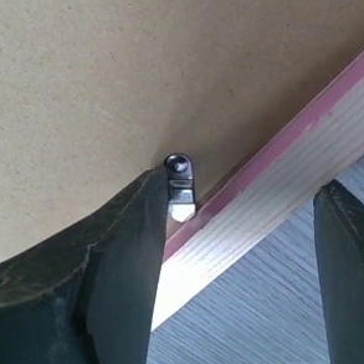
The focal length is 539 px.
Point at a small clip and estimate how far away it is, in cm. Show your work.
Pixel: (180, 178)
Edges: (178, 154), (183, 222)
Apparent span = sqrt((183 - 178)**2 + (222 - 154)**2) = 68 px
Real span ~ 2.0 cm
Depth = focal length * real span / apparent span = 539 * 2.0 / 68 = 15.9 cm
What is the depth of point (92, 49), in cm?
13.4
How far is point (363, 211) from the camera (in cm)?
11.1
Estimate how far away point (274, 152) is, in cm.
14.0
